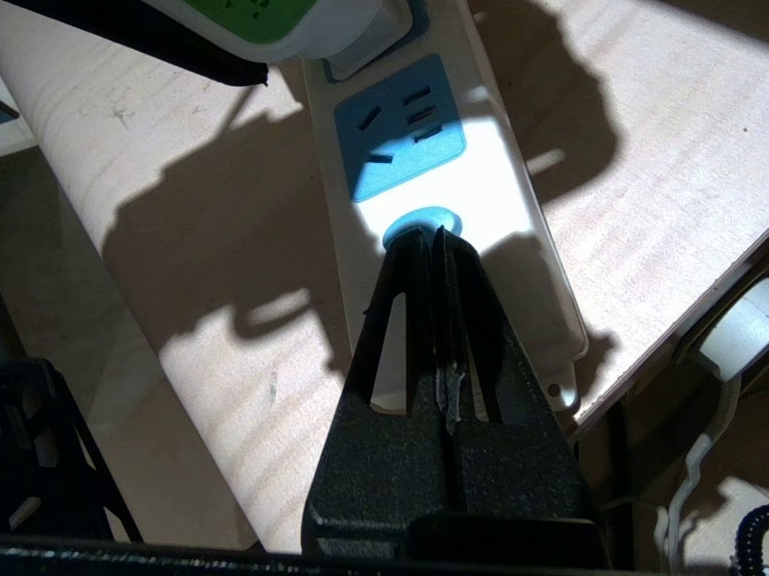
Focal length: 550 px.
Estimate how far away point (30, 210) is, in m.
1.399
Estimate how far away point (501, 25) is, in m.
0.189
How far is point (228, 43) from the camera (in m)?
0.126
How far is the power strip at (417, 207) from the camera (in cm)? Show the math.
Actual span ~ 5.1 cm
Endpoints: (334, 237), (525, 169)
Apparent span = sqrt((525 - 334)**2 + (237 - 169)**2) = 203 px
Distance from the camera = focal length * actual span / apparent span = 550 * 5.1 / 203 = 13.8 cm
